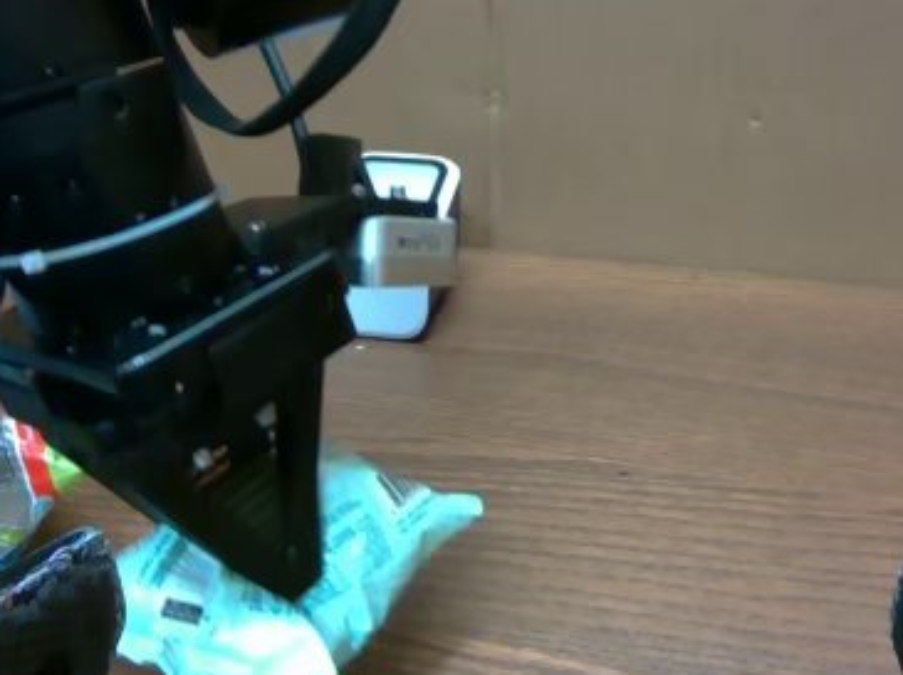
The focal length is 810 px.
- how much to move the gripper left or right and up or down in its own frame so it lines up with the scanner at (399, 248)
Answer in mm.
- Left: 34 mm / down: 25 mm.
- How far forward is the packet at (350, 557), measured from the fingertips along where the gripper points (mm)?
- 119 mm.
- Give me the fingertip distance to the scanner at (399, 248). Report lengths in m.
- 0.169 m.
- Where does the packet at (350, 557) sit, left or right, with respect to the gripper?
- Left.
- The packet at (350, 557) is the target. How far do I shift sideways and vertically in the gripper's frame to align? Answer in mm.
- Left: 48 mm / down: 111 mm.
